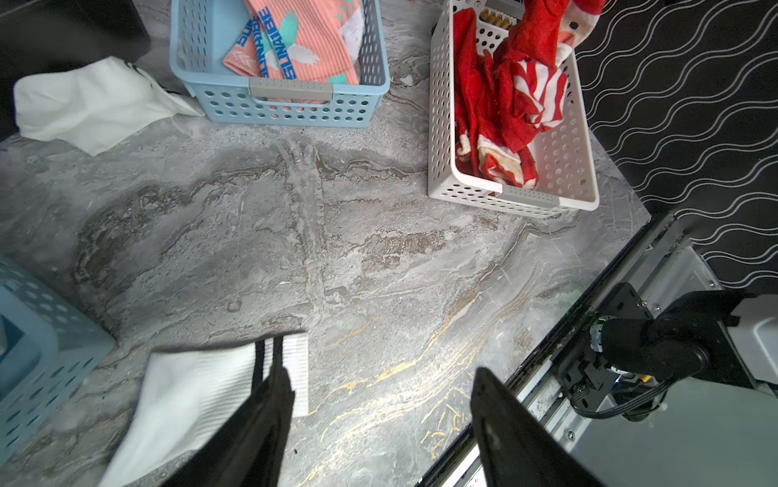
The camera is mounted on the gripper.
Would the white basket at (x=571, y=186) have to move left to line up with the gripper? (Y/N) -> Y.
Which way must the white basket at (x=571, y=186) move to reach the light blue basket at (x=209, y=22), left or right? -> left
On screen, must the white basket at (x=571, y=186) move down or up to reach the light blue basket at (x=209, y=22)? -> up
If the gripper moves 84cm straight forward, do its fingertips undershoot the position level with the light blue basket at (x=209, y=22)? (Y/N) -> N.
